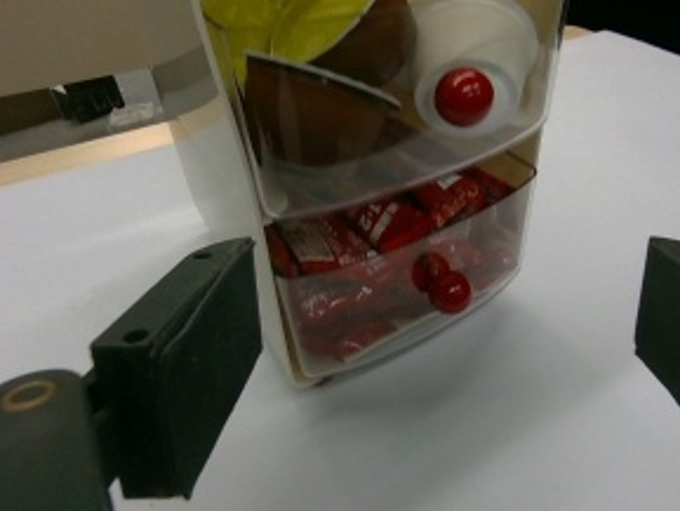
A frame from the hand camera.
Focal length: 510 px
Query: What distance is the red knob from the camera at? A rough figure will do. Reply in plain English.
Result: Its depth is about 14cm.
